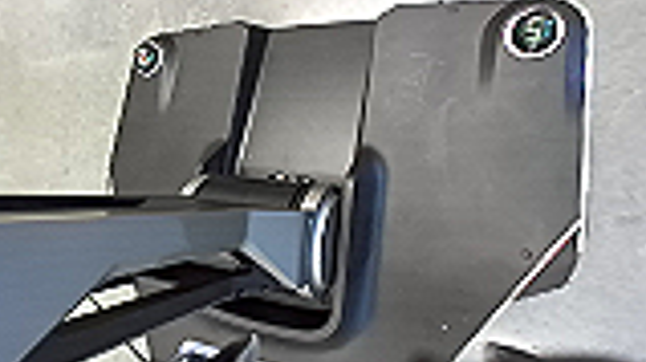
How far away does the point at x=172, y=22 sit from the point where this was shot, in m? Looks like 0.925 meters.
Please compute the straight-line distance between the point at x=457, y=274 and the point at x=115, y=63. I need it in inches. Just about 40.6 inches.
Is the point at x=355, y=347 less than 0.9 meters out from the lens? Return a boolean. True
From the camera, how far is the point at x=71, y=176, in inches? It's roughly 40.8 inches from the lens.
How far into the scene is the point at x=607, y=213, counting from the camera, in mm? I'd estimate 574 millimeters.
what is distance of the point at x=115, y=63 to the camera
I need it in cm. 100.0 centimeters.
